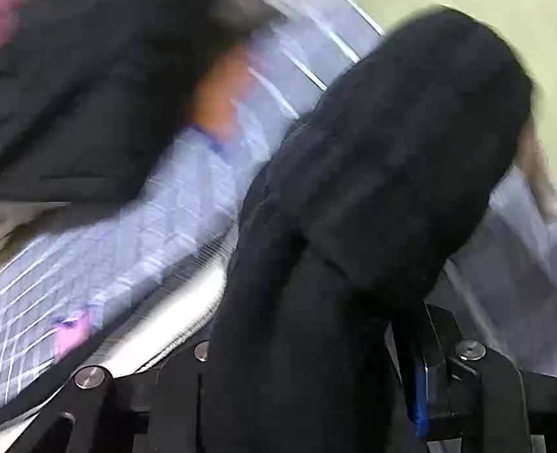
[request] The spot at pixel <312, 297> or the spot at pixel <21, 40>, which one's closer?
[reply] spot at pixel <312, 297>
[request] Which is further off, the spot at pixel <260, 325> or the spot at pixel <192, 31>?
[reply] spot at pixel <192, 31>
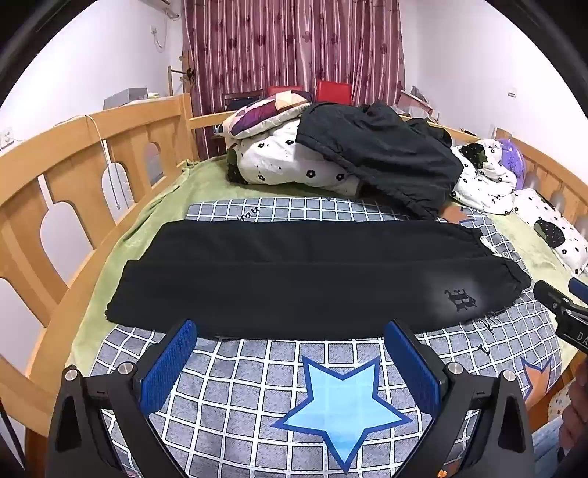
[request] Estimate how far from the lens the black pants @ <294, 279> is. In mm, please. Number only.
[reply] 393
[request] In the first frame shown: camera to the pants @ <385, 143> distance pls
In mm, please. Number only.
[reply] 78
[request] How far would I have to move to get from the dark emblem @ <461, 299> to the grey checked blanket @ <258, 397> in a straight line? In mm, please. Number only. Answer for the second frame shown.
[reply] 392
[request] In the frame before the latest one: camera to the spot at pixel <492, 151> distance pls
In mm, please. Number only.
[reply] 78
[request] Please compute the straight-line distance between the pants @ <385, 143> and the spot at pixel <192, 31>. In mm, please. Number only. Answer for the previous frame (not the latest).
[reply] 441
